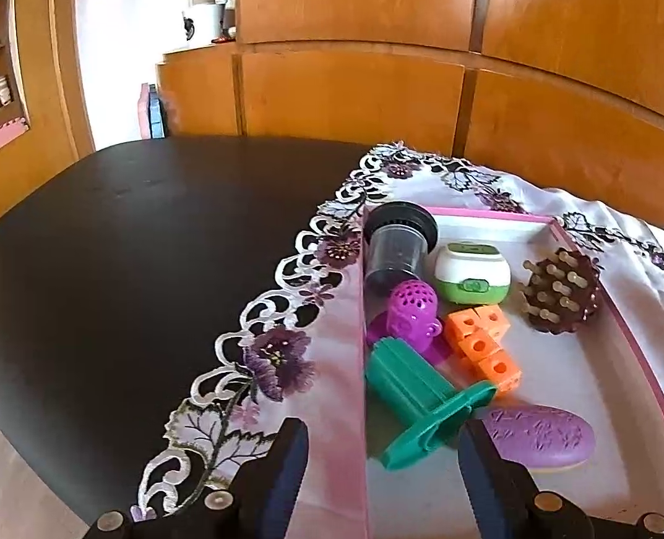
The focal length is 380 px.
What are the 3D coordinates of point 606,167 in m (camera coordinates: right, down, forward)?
(0.404, -0.174, 0.453)

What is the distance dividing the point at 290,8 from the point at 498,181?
423 millimetres

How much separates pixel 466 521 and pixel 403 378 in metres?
0.082

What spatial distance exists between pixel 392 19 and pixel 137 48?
126.5cm

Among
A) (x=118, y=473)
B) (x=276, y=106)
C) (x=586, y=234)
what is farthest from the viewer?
(x=276, y=106)

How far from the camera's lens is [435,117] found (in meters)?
0.534

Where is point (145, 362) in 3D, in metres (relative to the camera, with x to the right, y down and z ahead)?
(-0.138, 0.062, 0.249)

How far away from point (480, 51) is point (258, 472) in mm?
564

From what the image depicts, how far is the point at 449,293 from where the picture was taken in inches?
9.52

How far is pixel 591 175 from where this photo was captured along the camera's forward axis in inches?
18.60

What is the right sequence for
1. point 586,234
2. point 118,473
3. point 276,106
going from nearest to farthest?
point 118,473, point 586,234, point 276,106

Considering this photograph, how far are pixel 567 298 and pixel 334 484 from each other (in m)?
0.193

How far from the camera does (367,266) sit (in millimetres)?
264

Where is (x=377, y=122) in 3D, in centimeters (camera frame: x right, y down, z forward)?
(6.6, -23.7, 57.5)

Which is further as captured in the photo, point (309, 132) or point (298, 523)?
point (309, 132)

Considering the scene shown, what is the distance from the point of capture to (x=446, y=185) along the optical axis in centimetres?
44.0

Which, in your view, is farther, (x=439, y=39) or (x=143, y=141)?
(x=143, y=141)

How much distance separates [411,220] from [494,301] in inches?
3.39

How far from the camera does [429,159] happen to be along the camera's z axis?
50.7cm

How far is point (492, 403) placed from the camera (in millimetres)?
203

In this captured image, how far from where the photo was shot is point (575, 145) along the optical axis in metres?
0.461

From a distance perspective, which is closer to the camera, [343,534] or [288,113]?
[343,534]

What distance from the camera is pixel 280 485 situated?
82 millimetres
